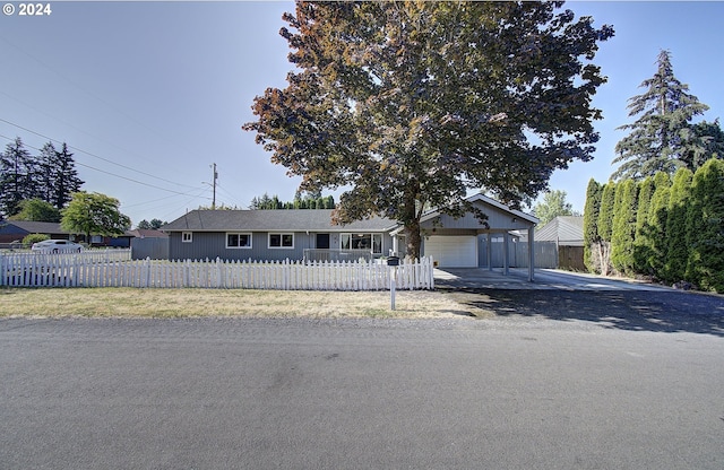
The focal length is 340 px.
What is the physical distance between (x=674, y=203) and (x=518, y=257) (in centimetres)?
1055

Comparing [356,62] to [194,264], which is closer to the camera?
[356,62]

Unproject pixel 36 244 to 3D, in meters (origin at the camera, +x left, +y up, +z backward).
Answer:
(31.01, -0.92, -32.69)

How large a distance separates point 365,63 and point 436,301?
22.4 feet

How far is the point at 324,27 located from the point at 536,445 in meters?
11.0

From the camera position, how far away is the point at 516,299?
9.87m

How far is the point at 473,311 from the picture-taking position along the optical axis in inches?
324

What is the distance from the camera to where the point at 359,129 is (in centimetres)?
1051

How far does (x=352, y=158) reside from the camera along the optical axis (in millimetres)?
10352

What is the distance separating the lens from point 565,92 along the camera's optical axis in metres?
9.09

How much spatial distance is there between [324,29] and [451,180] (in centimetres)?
582

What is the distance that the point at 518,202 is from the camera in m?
11.8

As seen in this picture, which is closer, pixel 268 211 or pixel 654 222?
pixel 654 222

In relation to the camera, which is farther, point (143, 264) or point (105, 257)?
point (105, 257)

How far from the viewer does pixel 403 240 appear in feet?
72.7

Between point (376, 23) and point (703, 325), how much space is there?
35.2 feet

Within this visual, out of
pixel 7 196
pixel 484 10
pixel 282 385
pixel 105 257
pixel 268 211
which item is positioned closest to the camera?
pixel 282 385

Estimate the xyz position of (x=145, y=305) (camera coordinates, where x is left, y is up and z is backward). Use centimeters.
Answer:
(524, -171, -829)

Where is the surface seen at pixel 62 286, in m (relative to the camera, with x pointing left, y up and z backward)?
(9.93, -1.71, -11.38)

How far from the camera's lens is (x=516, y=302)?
9.52 meters

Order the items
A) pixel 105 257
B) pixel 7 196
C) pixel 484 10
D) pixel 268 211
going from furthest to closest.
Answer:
pixel 7 196
pixel 268 211
pixel 105 257
pixel 484 10

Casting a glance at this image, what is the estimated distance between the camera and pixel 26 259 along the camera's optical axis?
1179 centimetres

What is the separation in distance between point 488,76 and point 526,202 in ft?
20.8
